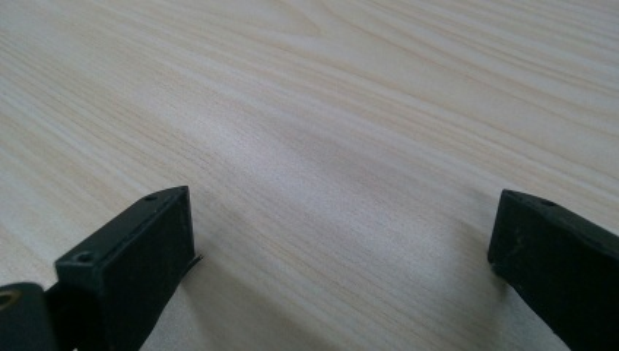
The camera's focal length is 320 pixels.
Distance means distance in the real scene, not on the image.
**Any idea how far point [178, 95] is from point [540, 127]? Answer in a sentence.**
The distance is about 142 mm.

**Which lies at the greater depth: point [70, 240] or point [178, 95]? Answer in a sentence.**
The farther one is point [178, 95].

**farther from camera: point [526, 221] or point [256, 282]? Answer in a sentence.**
Point [256, 282] sits farther back.

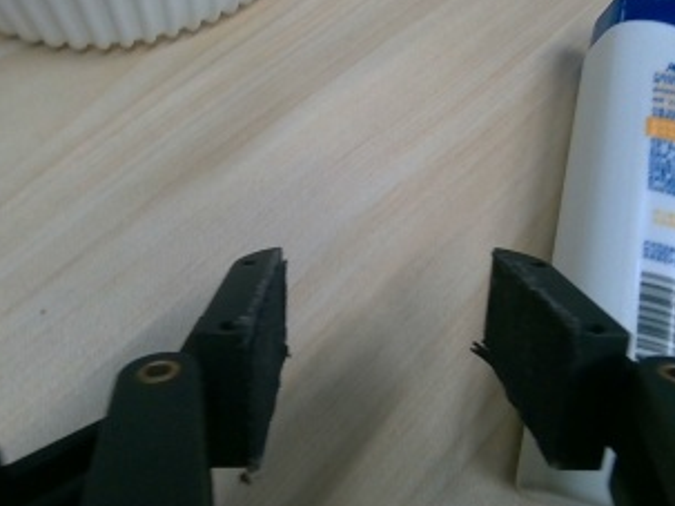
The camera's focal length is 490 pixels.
**Any idea how far point [560, 81] is from point [636, 460]? Answer in a sentence.**
The distance is about 160 mm.

**Which lies at the greater depth: point [560, 81] or point [290, 371]? Answer in a sentence.**
The farther one is point [560, 81].

**farther from camera: point [119, 52] or point [248, 357]? Answer in a sentence.**
Point [119, 52] sits farther back.

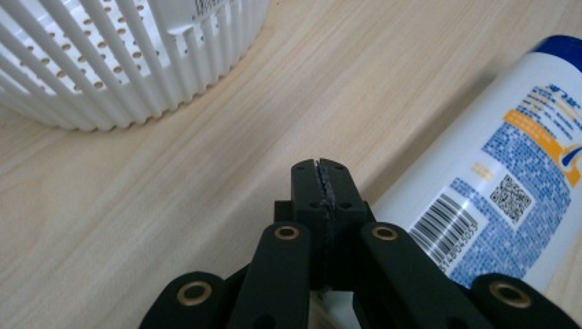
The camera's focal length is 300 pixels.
**Any idea how far point [376, 193] is from point [266, 96]? Answer in a sentence.**
The distance is about 71 mm.

**Which lies at the greater depth: point [206, 230] or point [358, 150]? Answer in a sentence.**
The farther one is point [358, 150].

**farther from camera: point [77, 54] or point [376, 193]? Answer in a sentence.**
Point [376, 193] sits farther back.

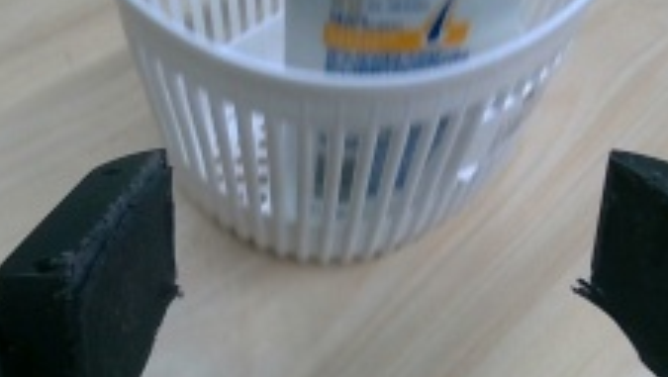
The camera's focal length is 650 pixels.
**Any idea how far point [259, 135] is from point [301, 345]? Answer in a sentence.**
The distance is about 78 mm.

**Which lies at the greater depth: point [301, 345] or point [117, 43]? Answer in a sentence.**
The farther one is point [117, 43].

